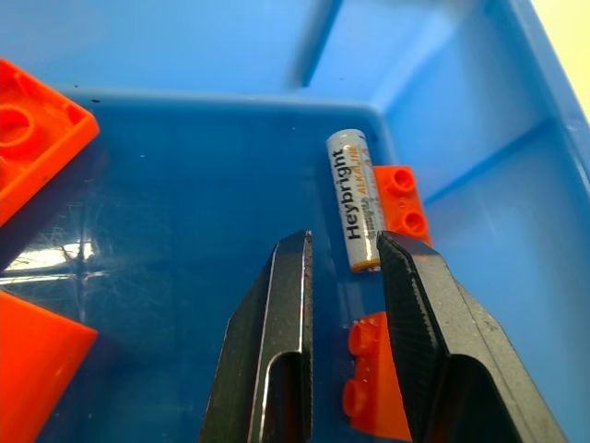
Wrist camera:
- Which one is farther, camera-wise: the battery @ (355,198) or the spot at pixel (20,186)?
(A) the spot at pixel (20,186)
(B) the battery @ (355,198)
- B
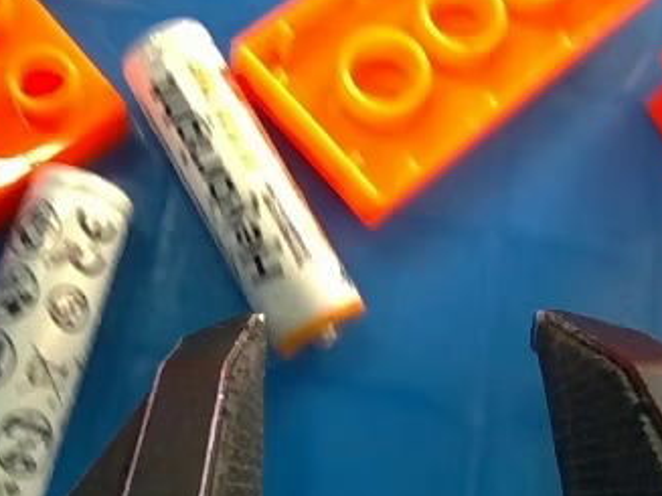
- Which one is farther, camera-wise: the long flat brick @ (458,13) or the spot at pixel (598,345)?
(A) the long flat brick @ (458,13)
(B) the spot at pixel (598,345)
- A
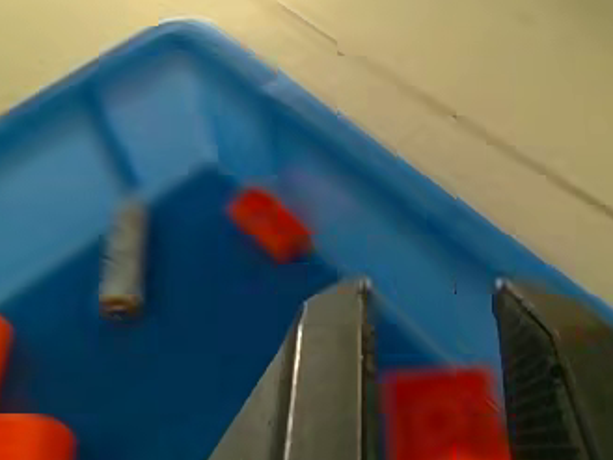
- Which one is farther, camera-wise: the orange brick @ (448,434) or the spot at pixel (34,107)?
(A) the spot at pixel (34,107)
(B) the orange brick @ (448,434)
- A
